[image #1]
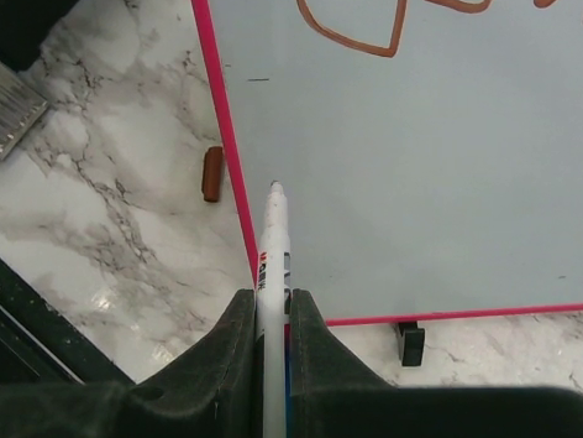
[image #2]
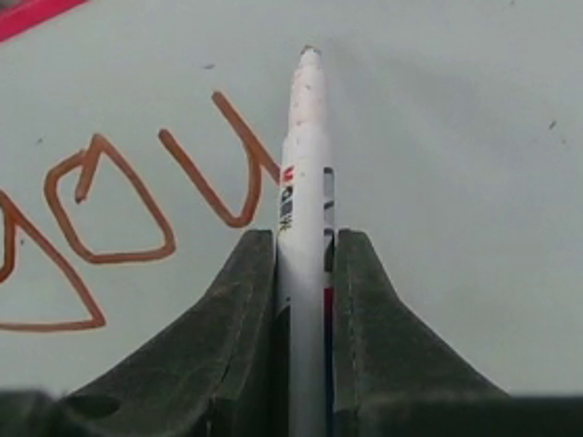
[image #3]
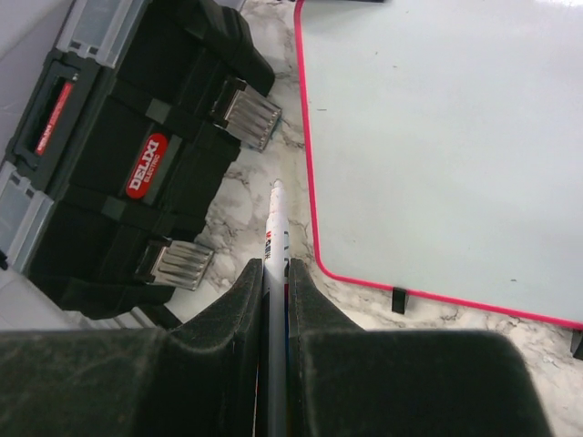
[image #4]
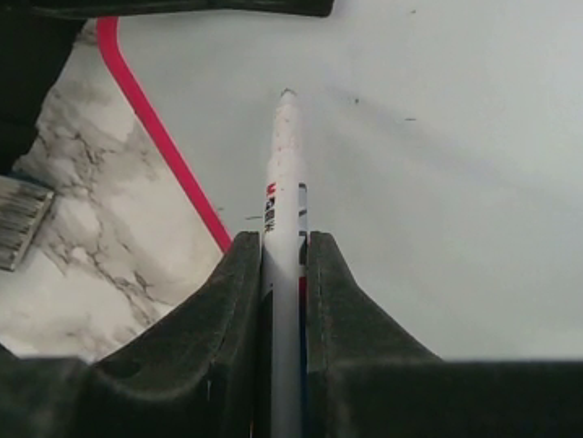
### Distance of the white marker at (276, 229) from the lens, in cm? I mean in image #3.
The image puts the white marker at (276, 229) at a depth of 15 centimeters.

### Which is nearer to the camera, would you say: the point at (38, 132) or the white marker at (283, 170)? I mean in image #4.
Comparing how far the point at (38, 132) and the white marker at (283, 170) are from the camera, the nearer is the white marker at (283, 170).

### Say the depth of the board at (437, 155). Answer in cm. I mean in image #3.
The z-distance from the camera to the board at (437, 155) is 29 centimeters.

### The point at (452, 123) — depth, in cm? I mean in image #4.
In camera coordinates, the point at (452, 123) has a depth of 19 centimeters.

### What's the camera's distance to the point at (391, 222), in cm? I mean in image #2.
The distance between the lens and the point at (391, 222) is 22 centimeters.

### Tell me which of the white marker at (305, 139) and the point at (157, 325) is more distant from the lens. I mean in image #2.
In terms of distance to the camera, between the white marker at (305, 139) and the point at (157, 325) the larger belongs to the point at (157, 325).

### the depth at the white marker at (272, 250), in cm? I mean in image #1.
The z-distance from the camera to the white marker at (272, 250) is 15 centimeters.

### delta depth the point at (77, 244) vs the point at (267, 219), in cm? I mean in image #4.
From the viewpoint, the point at (77, 244) is farther than the point at (267, 219) by approximately 31 centimeters.

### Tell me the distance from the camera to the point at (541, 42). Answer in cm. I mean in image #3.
The point at (541, 42) sits 23 centimeters from the camera.

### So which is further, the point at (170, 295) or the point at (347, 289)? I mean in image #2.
Between the point at (170, 295) and the point at (347, 289), the greater distance from the camera belongs to the point at (170, 295).

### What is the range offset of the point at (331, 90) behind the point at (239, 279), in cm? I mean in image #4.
Compared with the point at (239, 279), the point at (331, 90) is farther from the lens by 8 centimeters.

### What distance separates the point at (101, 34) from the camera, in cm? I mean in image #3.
Along the camera's viewing axis, the point at (101, 34) is 38 centimeters out.

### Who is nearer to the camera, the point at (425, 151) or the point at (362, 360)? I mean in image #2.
Measured from the camera, the closer of the point at (425, 151) and the point at (362, 360) is the point at (362, 360).

